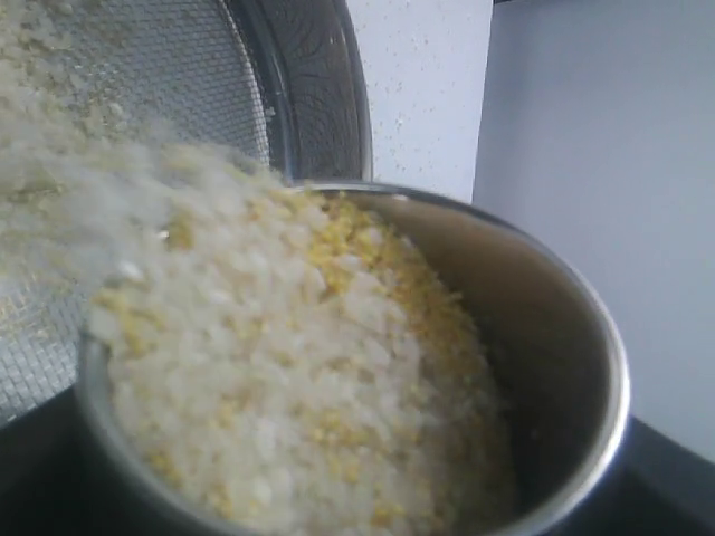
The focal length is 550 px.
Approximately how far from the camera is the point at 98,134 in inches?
7.55

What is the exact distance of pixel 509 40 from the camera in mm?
1014

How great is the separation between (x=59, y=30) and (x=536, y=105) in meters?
0.892

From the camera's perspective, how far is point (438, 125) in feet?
1.451

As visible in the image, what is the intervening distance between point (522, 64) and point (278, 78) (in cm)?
84.4

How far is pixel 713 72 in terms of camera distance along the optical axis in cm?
82.3

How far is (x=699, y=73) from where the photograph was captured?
0.833m

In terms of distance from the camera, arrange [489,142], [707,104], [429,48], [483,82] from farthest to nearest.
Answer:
[489,142] > [707,104] > [483,82] > [429,48]

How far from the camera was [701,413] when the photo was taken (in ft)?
2.374

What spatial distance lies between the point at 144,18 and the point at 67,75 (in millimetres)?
40

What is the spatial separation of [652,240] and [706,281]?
0.088 meters

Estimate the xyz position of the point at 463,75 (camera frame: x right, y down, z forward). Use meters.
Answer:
(0.094, -0.149, 0.489)

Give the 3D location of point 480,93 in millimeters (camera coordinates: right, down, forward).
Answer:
(118, -143, 525)

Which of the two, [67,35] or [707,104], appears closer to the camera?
[67,35]

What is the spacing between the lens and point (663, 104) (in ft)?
2.790

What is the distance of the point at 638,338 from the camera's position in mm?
780

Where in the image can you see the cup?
(553, 357)

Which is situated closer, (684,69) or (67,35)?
(67,35)
